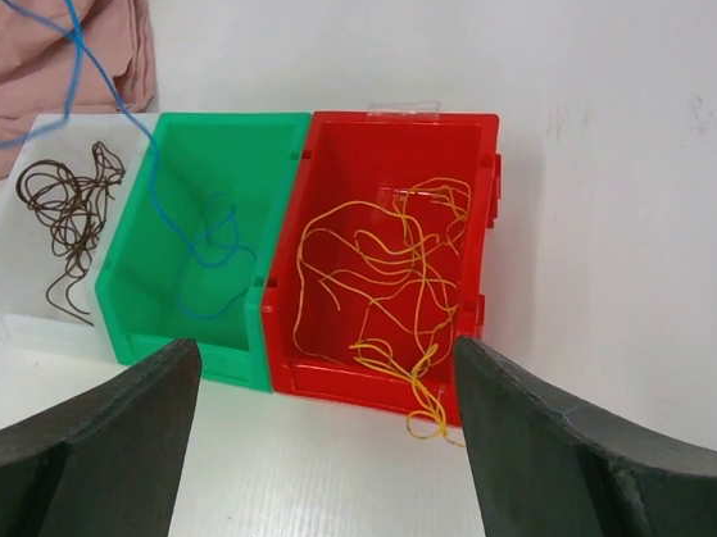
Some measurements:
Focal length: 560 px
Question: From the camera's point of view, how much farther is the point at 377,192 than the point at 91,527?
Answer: Depth difference is 33.4 cm.

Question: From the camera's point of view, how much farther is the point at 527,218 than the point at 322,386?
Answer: Depth difference is 5.7 cm.

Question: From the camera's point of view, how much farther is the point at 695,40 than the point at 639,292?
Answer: Depth difference is 6.5 cm.

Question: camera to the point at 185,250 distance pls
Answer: Estimated at 42.8 cm.

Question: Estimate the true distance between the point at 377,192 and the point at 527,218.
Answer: Estimated: 10.7 cm.

